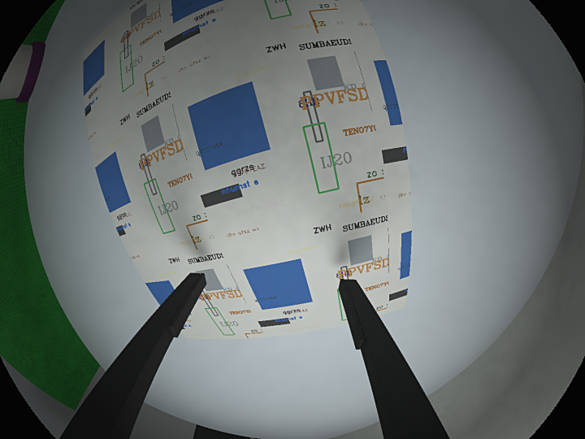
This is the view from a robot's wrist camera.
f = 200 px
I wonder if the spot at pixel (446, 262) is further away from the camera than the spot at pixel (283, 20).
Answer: Yes.
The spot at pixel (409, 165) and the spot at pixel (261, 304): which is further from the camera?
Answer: spot at pixel (261, 304)
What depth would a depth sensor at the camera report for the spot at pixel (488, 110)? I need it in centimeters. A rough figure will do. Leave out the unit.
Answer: 8
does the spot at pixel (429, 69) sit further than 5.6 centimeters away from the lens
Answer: Yes.
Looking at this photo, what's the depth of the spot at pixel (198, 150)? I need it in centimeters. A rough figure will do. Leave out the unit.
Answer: 10
